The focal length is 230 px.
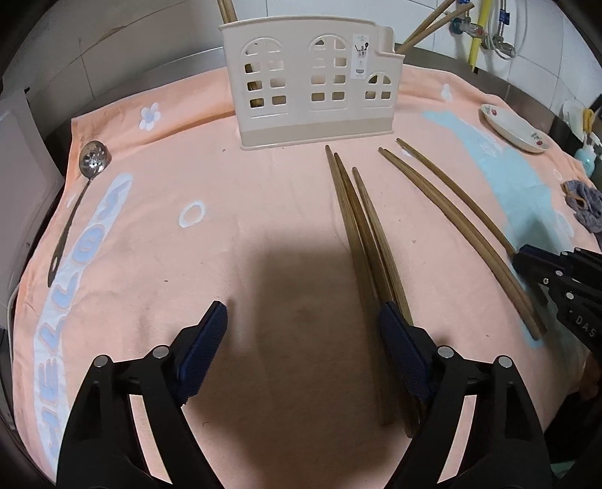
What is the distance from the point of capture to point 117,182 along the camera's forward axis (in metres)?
0.228

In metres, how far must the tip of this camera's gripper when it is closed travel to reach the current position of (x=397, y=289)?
0.058

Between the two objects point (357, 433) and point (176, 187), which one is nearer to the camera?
point (357, 433)

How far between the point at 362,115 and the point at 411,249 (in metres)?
0.169

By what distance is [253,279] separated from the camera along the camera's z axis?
141mm

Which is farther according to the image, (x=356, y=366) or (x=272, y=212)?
(x=272, y=212)

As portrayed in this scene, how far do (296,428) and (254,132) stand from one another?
0.254 m

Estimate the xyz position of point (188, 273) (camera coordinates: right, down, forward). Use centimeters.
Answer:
(-7.9, 2.1, 14.4)

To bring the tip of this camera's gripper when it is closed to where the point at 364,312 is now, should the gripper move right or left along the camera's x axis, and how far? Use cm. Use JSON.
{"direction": "right", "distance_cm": 3.6}

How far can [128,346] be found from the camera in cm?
10.9

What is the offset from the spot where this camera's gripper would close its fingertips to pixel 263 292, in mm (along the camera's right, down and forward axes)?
(-24, -6, 5)

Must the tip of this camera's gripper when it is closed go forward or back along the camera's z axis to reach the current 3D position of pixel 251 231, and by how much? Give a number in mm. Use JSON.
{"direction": "forward", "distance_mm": 34}

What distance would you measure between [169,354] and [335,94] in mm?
251

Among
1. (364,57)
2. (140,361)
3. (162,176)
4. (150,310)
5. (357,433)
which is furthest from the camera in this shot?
(162,176)

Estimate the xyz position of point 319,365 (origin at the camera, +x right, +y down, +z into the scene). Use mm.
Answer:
(8, 64, 109)

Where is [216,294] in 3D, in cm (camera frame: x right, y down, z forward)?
(-5.4, 3.2, 13.5)

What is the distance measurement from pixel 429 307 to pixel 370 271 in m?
0.046

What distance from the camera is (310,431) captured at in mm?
87

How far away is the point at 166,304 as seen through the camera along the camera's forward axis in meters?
0.130

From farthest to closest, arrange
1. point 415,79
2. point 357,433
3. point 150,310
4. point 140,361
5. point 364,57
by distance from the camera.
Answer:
point 415,79, point 364,57, point 150,310, point 357,433, point 140,361

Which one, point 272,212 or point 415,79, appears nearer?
point 272,212

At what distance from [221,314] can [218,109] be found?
1.016 ft

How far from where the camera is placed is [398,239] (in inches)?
6.17

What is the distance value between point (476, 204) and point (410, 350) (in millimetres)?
179

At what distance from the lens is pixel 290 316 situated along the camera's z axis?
0.415 ft

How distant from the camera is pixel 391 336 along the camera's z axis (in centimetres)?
9.4

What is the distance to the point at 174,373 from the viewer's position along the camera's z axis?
0.063 metres
